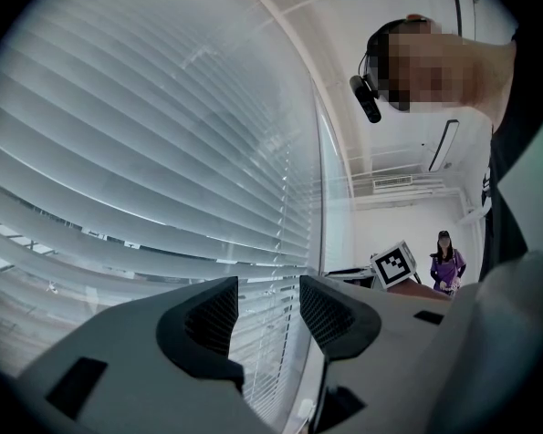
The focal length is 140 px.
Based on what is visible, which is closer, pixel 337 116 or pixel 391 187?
pixel 337 116

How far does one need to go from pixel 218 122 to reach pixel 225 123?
0.040 ft

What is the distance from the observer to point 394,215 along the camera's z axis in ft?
8.617

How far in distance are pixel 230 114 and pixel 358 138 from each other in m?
2.571

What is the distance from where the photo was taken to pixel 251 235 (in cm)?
17.4

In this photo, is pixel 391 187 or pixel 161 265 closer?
pixel 161 265

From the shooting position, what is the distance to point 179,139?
0.099m

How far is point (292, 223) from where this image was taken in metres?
0.255

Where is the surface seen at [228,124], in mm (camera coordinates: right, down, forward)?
(-53, -115, 146)

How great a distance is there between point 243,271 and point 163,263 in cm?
9.1

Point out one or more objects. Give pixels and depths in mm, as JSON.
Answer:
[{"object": "blinds", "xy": [161, 161], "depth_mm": 89}]

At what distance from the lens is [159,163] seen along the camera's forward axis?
0.088 metres

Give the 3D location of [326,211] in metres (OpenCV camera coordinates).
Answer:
(0.151, -0.013, 0.365)

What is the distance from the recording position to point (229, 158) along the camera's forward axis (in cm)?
14.9

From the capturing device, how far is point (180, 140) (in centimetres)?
10.0

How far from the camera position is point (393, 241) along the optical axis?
8.126 ft

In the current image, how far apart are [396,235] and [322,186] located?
3.434m

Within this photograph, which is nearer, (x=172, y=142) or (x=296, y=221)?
(x=172, y=142)
